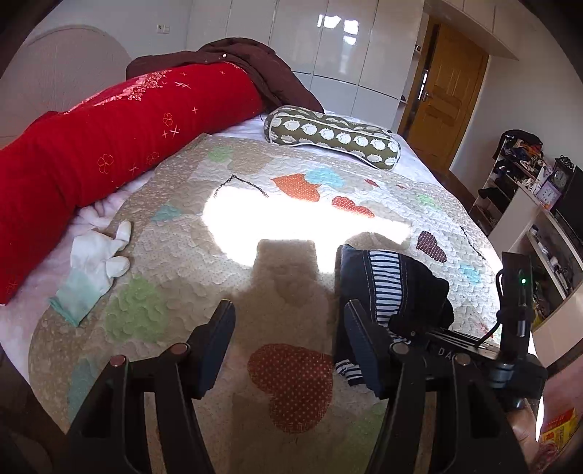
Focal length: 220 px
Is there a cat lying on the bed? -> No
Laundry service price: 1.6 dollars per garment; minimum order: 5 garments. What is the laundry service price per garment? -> 1.6 dollars
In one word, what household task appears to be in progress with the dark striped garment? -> Folding
If you measured straight from the spot at (180, 357) to the spotted olive pillow at (331, 137) with a ruler, what would you get? -> Approximately 63.0 cm.
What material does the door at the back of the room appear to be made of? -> Wood
